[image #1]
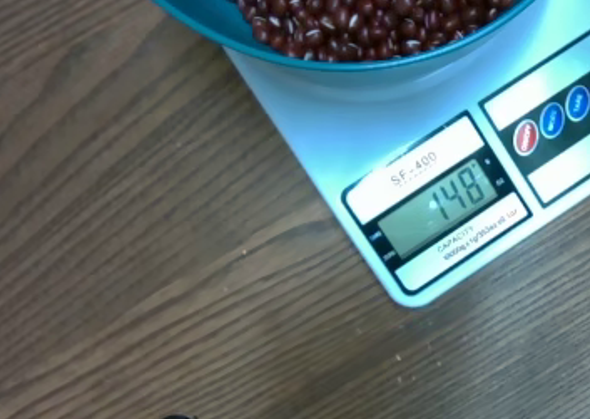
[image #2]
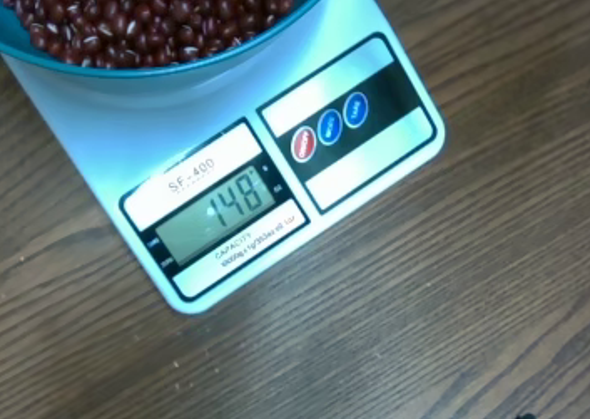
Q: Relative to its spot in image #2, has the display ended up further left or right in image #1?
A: right
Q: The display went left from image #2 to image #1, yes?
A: no
